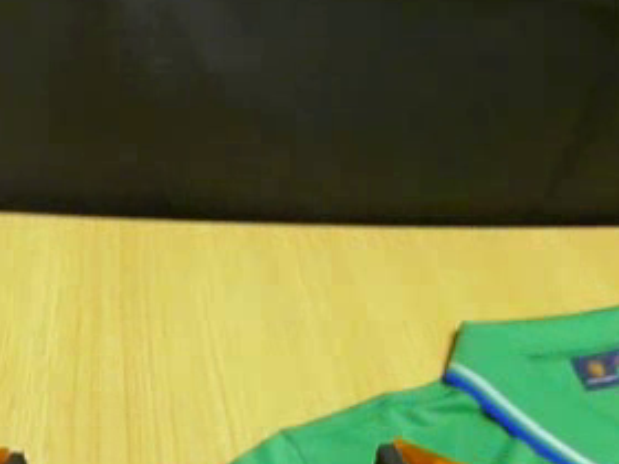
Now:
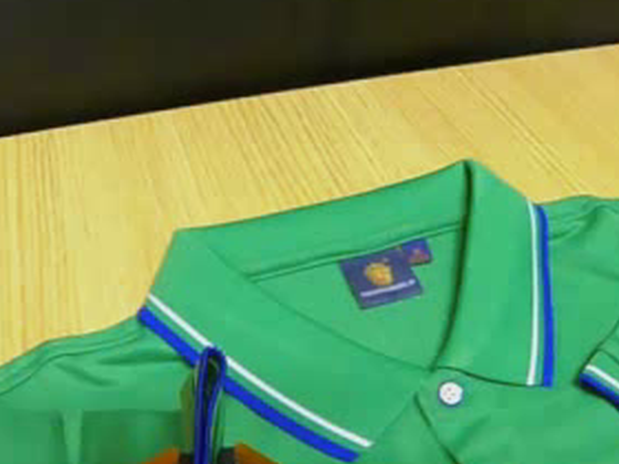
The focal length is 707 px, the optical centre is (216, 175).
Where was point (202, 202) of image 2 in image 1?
[463, 304]
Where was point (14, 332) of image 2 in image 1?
[348, 385]
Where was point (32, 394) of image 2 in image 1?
[372, 430]
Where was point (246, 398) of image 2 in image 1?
[529, 438]
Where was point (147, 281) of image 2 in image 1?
[442, 356]
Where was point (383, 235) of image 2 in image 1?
[598, 343]
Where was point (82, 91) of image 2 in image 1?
[366, 199]
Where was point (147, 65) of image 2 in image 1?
[420, 187]
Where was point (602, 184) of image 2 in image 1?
out of view
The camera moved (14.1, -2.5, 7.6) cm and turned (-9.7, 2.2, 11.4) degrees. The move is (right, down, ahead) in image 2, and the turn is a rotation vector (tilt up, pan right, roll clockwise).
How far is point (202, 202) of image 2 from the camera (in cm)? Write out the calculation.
In image 1: (463, 304)
Lens distortion: too large to triangulate
Depth ≈ 31.3 cm
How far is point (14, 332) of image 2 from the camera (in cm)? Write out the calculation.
In image 1: (348, 385)
Lens distortion: too large to triangulate
Depth ≈ 25.5 cm
